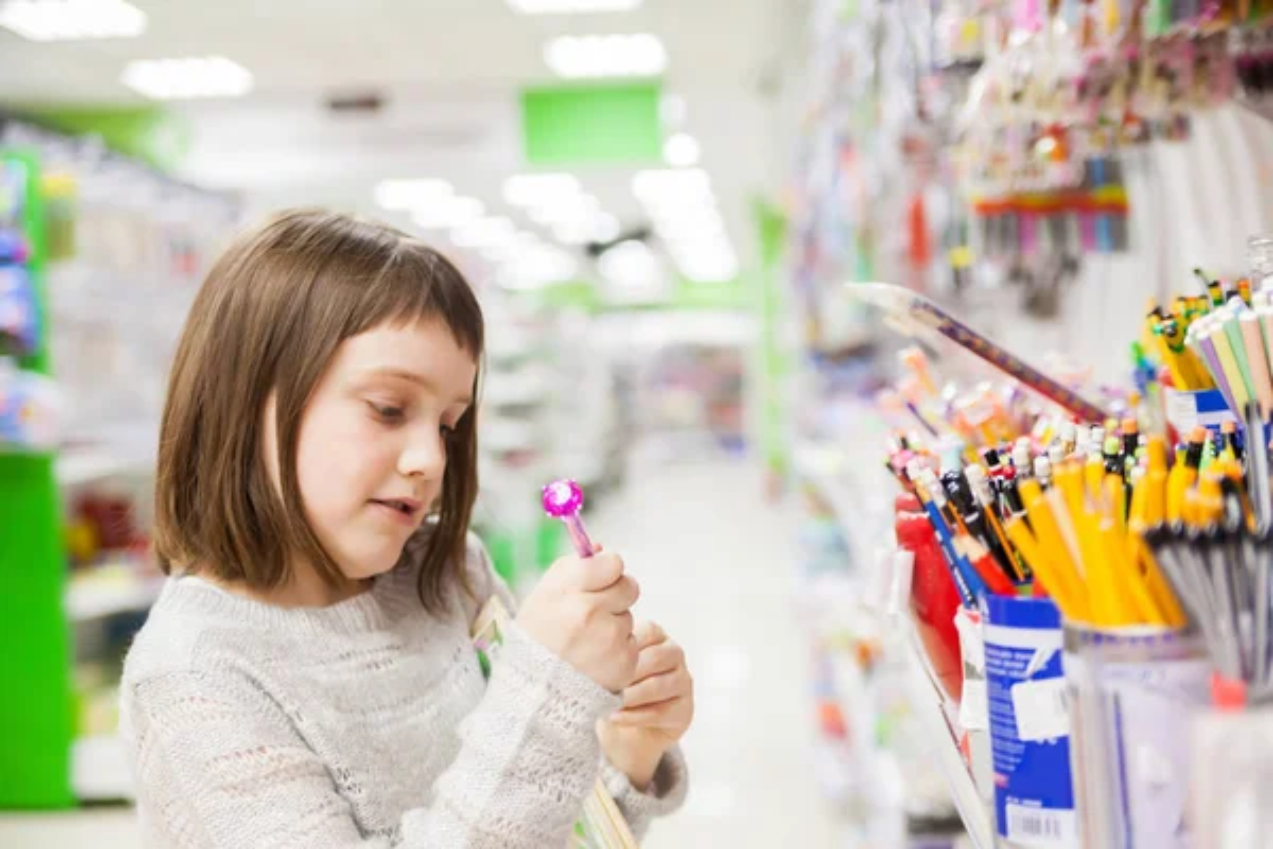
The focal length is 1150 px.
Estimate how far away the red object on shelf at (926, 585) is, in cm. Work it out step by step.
Edge pixels: (905, 492), (957, 704)
True size ≈ 16.0 cm
Size in pixels = √((957 − 905)² + (704 − 492)²) = 218 px
Distance = focal length × true size / size in pixels = 1150 × 16.0 / 218 = 84.4 cm
